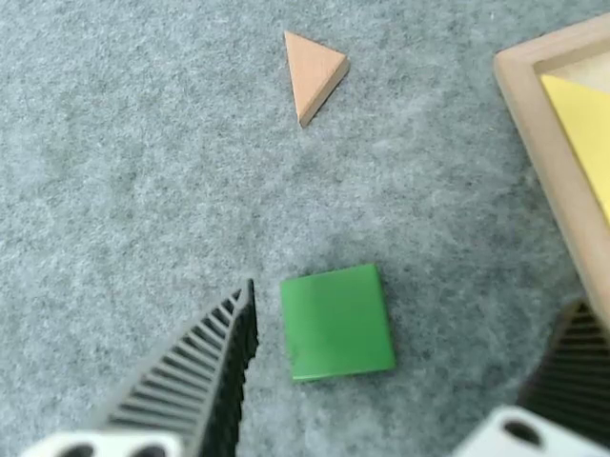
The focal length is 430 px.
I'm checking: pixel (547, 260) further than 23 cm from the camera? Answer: no
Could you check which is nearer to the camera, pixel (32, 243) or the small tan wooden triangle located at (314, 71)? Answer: The small tan wooden triangle located at (314, 71), it seems.
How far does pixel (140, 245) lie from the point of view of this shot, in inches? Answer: Somewhere near 7.4 in.
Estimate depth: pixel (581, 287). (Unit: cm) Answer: The depth is 13.6 cm.
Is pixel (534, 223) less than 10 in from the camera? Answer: yes
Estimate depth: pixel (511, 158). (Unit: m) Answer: The camera is 0.150 m from pixel (511, 158).
